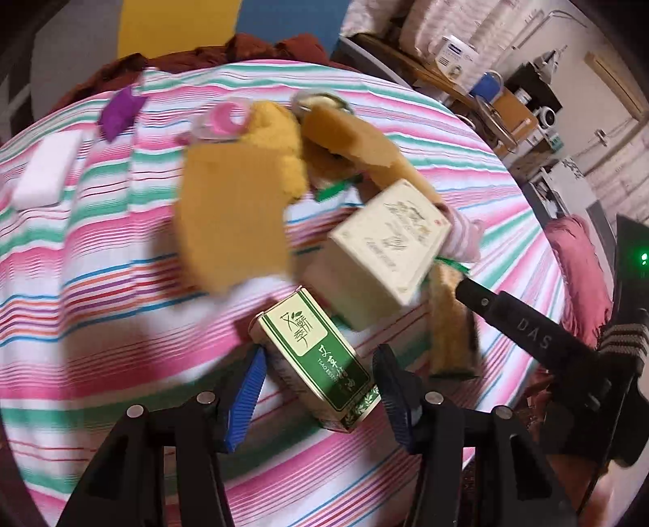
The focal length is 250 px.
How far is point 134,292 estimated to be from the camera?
0.382 ft

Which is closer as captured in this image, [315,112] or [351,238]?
[351,238]

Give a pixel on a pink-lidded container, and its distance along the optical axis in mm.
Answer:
(225, 119), 156 mm

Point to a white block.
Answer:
(48, 170)

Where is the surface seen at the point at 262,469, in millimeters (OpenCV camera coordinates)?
(-33, 111, 98)

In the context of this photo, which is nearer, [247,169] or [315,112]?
[247,169]

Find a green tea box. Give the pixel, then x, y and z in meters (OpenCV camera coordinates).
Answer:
(316,361), at (-0.003, 0.046, 0.111)

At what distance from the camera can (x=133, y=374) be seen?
97 millimetres

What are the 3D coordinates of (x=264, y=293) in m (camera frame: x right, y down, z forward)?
(-0.036, 0.018, 0.148)

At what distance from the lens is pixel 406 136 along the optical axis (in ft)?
1.09

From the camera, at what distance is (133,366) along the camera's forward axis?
99 mm

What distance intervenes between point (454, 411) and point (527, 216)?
627mm

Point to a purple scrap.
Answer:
(117, 113)

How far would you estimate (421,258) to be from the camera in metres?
0.14

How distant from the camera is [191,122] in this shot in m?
0.19

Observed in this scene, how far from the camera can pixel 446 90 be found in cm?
76.0

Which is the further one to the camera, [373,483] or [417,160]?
[417,160]

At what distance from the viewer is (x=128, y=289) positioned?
115 millimetres

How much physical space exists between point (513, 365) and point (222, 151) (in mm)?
328

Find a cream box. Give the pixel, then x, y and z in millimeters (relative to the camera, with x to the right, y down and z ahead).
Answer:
[386, 251], at (33, -7, 132)

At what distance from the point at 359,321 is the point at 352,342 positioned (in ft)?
0.06

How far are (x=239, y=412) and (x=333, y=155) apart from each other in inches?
7.85
